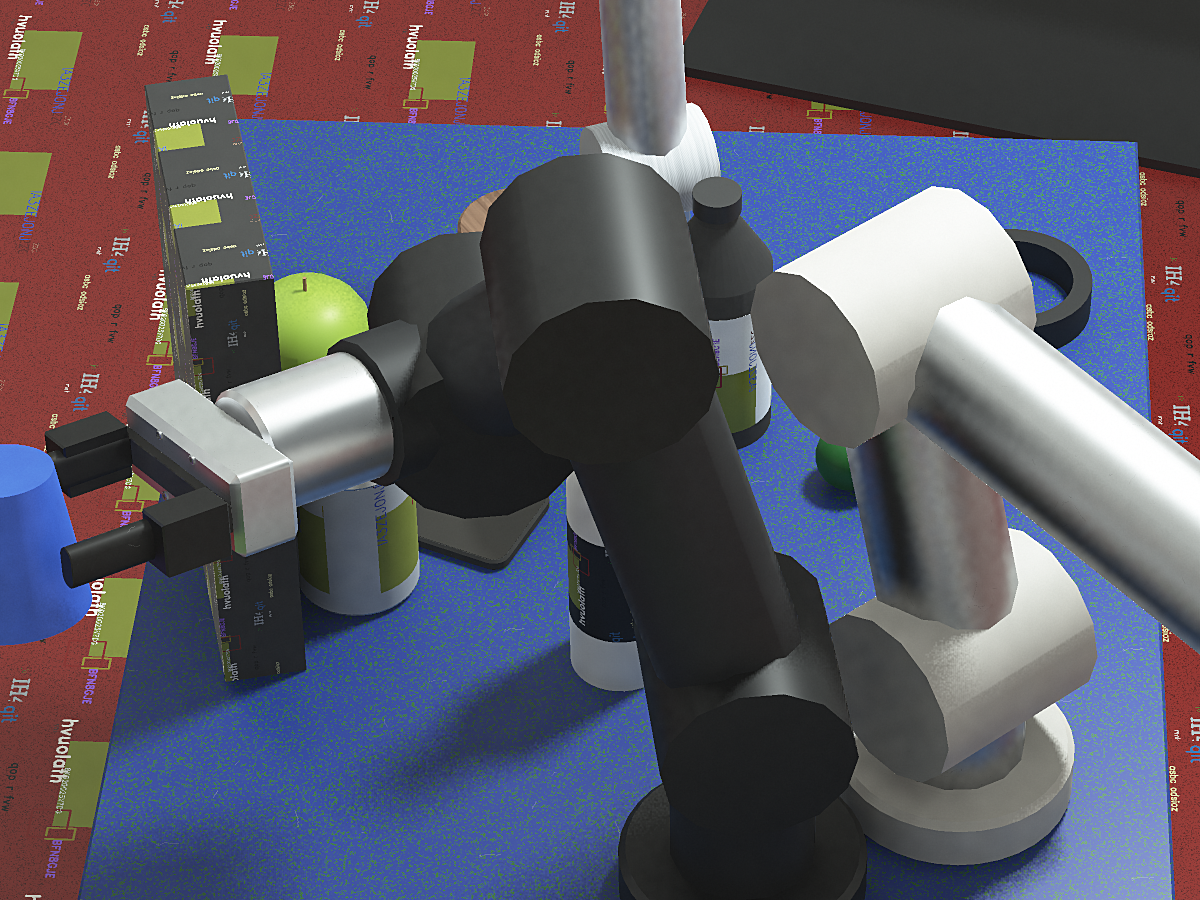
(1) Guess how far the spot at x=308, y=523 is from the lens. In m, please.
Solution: Roughly 2.57 m.
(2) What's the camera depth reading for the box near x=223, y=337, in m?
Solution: 2.39 m, roughly.
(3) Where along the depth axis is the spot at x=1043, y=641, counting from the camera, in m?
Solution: Its depth is about 2.40 m.
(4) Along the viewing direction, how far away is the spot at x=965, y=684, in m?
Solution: About 2.37 m.
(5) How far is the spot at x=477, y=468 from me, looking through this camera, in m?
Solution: Roughly 2.30 m from the viewpoint.
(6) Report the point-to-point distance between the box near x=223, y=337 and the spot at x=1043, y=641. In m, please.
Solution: Looks like 0.48 m.
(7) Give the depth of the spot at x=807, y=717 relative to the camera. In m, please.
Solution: 2.27 m, roughly.
